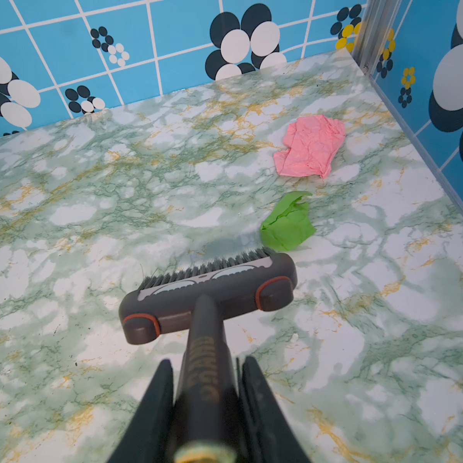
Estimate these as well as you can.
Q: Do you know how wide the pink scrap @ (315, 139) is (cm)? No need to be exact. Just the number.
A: 8
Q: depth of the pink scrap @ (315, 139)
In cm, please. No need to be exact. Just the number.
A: 39
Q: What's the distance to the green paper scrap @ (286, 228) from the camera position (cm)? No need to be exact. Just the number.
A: 34
